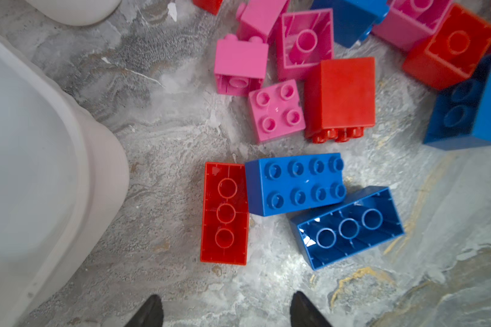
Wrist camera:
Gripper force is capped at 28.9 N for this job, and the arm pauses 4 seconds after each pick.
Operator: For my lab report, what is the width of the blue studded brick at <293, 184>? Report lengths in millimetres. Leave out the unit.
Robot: 32
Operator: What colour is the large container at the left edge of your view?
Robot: The container at the left edge is white.
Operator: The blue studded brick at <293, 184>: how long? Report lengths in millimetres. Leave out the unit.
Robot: 66
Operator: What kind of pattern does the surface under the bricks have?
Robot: Grey marble-like veining
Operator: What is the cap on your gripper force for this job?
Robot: My gripper force is capped at 28.9 N.
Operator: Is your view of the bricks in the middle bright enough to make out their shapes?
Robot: Yes, bright enough and clear
